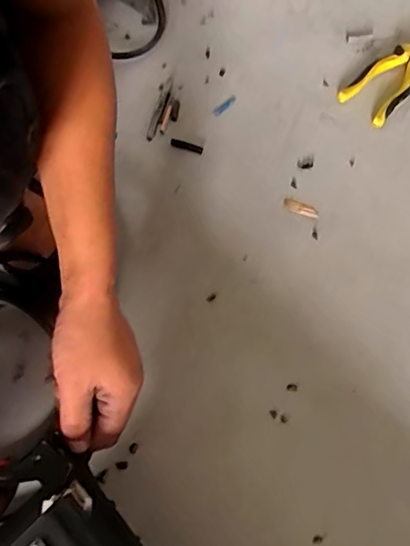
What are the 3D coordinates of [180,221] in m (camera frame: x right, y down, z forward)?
(-0.028, -0.061, 0.583)

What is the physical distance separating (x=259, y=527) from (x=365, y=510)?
0.327ft

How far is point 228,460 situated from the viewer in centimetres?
50.6

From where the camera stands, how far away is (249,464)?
1.655 feet

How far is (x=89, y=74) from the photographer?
352mm

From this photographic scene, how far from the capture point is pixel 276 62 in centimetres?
66.3

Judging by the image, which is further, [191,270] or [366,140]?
[366,140]

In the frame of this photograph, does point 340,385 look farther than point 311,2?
No

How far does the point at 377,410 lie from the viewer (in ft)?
1.717

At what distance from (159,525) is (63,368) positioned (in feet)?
0.676

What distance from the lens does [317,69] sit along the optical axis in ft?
2.175

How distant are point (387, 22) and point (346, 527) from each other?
63.2 centimetres

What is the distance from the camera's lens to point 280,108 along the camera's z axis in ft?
2.094

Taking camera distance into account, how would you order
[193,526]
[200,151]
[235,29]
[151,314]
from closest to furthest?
[193,526] < [151,314] < [200,151] < [235,29]

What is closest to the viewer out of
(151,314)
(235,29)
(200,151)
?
(151,314)

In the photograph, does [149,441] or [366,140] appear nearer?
[149,441]

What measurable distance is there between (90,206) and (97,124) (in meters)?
0.060

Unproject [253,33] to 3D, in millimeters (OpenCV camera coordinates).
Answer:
(68, -333, 676)

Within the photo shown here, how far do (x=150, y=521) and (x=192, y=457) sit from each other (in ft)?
0.212

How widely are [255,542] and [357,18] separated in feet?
2.169

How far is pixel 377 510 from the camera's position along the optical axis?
493 millimetres

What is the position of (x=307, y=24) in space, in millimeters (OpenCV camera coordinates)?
(144, -351, 682)

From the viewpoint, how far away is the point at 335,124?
641mm
